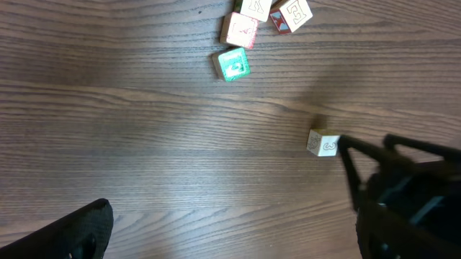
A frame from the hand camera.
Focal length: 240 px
I want to know how far the whitish block at (322, 142) is from the camera. A rough figure will do. Use a full sentence.
Answer:
The whitish block at (322, 142) has a depth from the camera of 31 cm.
What distance along the pointing axis separates the jaws from the green-bordered block at (231, 61)? A rough figure will do. Use a full sentence.
Answer:
The green-bordered block at (231, 61) lies ahead of the gripper tips, along the gripper axis, by 18 cm.
How much does the wrist need to advance for the fingertips to be even with the pale block at (240, 24)? A rough figure will do. Use a full sentence.
Answer:
The approach-axis offset between the TCP and the pale block at (240, 24) is 19 cm.
What would it take, sideways and vertically, for the arm to point at the green-bordered block at (231, 61)? A rough figure will do. Use a full sentence.
Answer:
The horizontal and vertical correction to target the green-bordered block at (231, 61) is 0 cm to the right and 3 cm up.
To aim at the pale block at (240, 24), where should the TCP go, across and up or down? A rough figure will do. Use a full sentence.
Answer:
To center the pale block at (240, 24) on the tool axis, the gripper moves 1 cm to the right and 6 cm up.
